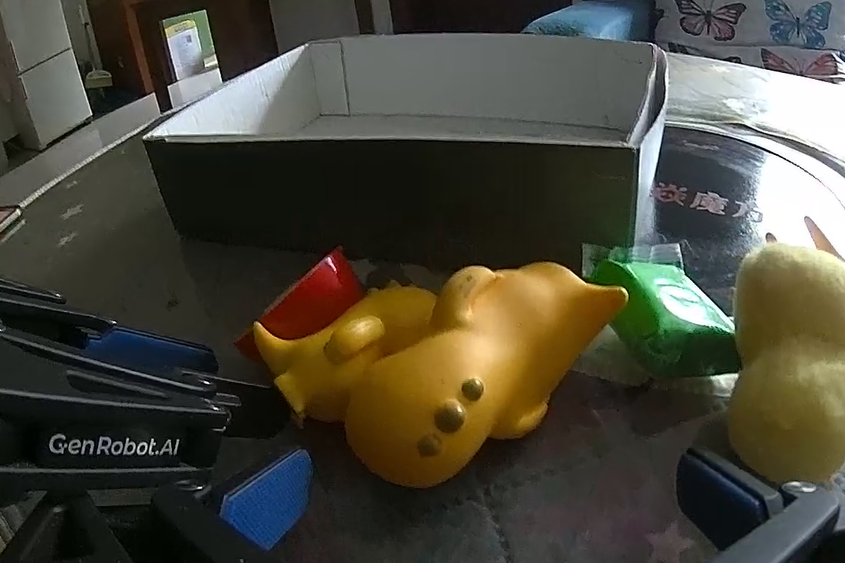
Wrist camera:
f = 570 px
[request] Range to the large yellow toy at [508, 334] (inches)? Digits only.
[reply] 6.5
[request] How long is the large yellow toy at [508, 334] physically (inches)? Digits only.
[reply] 3.3
[request] What's the camera's distance to the cardboard box (inches)? Digits only.
[reply] 9.2
